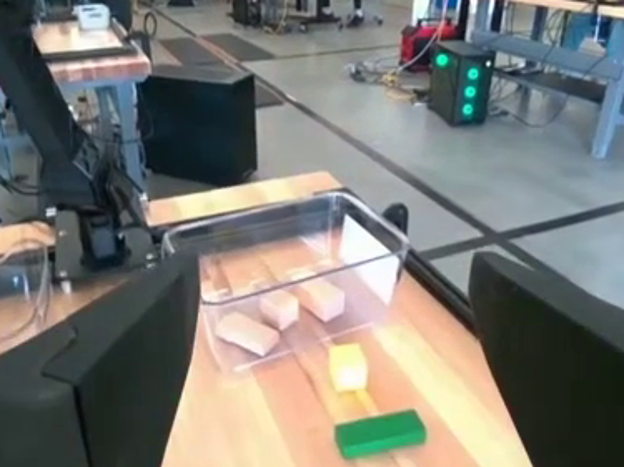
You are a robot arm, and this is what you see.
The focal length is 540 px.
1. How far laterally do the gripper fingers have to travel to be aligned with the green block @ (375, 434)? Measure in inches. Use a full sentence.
Relative to the jaws, the side-to-side position of the green block @ (375, 434) is 2.9 inches to the right.
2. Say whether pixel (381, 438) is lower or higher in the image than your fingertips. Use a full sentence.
Pixel (381, 438) is lower in the image.
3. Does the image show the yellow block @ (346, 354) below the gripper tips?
Yes.
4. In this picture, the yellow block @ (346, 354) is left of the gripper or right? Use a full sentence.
To grasp the yellow block @ (346, 354), the jaws have to slide right.
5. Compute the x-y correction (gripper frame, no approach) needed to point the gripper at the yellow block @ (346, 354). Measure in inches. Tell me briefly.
Move 2.3 inches to the right and 10.8 inches down.
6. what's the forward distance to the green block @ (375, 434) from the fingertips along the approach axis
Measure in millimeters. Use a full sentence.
For the fingertips to be even with the green block @ (375, 434), the arm must advance 259 millimeters.
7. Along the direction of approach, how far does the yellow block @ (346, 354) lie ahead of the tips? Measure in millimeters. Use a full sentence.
The yellow block @ (346, 354) lies ahead of the gripper tips, along the gripper axis, by 340 millimeters.
